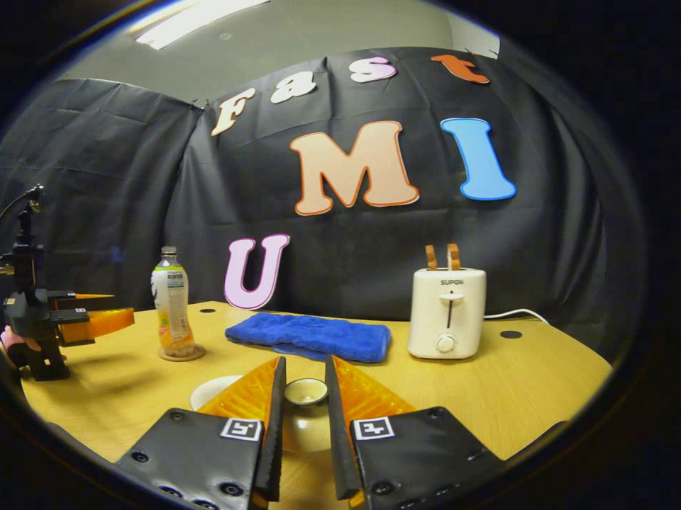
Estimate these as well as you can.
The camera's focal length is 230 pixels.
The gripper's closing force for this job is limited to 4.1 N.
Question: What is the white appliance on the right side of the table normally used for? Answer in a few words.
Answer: Toasting slices of bread.

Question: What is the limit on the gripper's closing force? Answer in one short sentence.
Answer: The closing force is limited to 4.1 N.

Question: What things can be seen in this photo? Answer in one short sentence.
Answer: A white toaster, a folded blue towel, a plastic bottle, a cup, a gripper and another robotic device are on or around a wooden table, with large letters on a black curtain behind.

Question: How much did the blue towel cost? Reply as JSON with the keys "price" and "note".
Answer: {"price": null, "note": "The photo can't show what the towel cost."}

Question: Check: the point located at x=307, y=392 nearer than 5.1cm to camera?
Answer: no

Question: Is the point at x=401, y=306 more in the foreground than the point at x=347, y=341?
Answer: no

